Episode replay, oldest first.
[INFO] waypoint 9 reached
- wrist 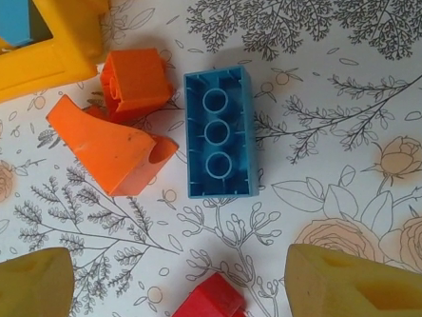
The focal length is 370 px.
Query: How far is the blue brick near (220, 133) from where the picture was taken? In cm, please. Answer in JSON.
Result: {"result_cm": 18.9}
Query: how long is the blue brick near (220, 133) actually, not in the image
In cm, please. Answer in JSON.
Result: {"result_cm": 6.3}
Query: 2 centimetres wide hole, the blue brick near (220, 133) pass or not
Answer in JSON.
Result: {"result": false}
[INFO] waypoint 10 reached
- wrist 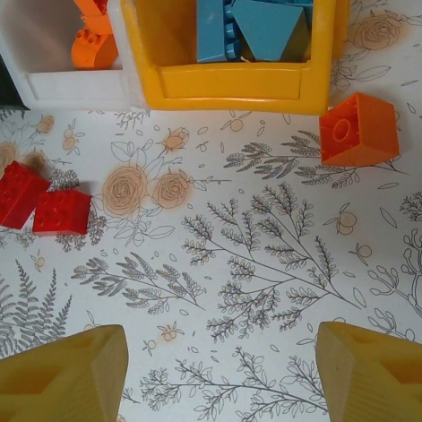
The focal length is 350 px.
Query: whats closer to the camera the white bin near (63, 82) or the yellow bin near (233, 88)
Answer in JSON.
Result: {"result": "yellow bin"}
